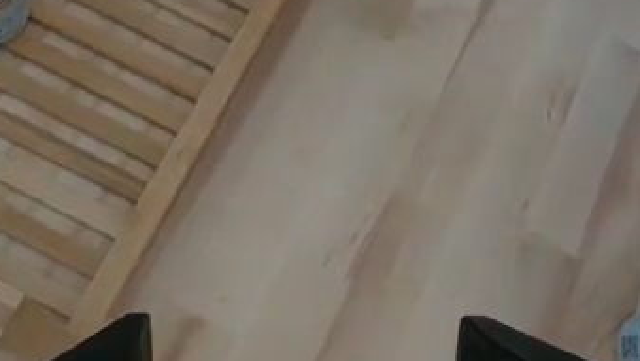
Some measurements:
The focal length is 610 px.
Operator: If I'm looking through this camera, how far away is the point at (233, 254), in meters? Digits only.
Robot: 0.378
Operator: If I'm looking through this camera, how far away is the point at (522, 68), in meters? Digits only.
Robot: 0.485
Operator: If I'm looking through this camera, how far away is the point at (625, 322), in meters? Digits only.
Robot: 0.426
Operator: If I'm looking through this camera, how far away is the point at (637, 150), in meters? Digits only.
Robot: 0.483
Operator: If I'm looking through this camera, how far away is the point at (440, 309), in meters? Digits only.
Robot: 0.399
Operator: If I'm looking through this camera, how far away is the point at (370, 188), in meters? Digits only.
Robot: 0.418
